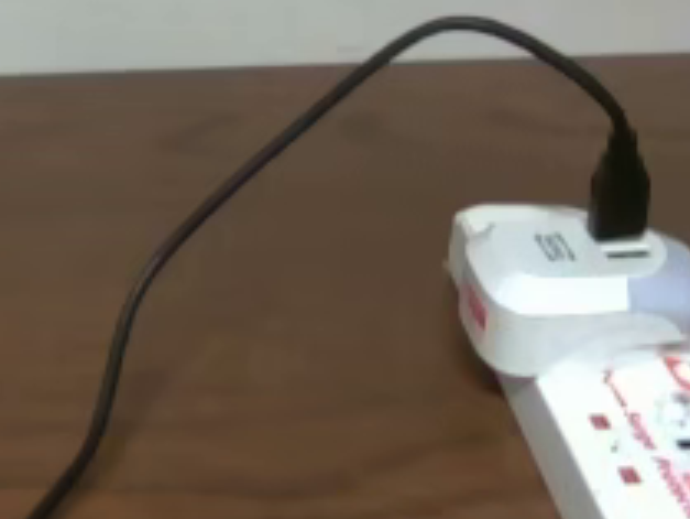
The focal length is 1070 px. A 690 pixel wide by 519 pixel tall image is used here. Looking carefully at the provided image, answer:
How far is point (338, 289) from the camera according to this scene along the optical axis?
0.436 m

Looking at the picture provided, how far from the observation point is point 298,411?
1.219ft

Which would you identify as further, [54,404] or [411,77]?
[411,77]

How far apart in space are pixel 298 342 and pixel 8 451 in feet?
0.382

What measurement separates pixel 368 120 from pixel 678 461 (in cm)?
28.4

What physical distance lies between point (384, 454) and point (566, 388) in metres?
0.059

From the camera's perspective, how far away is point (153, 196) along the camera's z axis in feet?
1.604

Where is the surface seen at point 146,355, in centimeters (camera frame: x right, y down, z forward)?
(-7.3, 3.5, 39.1)

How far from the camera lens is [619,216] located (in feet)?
1.187

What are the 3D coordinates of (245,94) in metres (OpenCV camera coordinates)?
(-0.056, -0.091, 0.591)

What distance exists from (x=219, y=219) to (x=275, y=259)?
1.55 inches

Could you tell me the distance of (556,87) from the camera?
0.616m

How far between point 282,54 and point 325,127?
0.274ft

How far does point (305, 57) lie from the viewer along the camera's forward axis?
24.59 inches

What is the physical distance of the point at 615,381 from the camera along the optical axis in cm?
35.6

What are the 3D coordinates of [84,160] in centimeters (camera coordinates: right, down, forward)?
(-12.8, -4.9, 51.3)

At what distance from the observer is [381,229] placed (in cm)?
47.6

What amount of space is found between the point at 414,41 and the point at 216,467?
32.5 cm

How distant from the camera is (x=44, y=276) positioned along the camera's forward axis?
0.427m
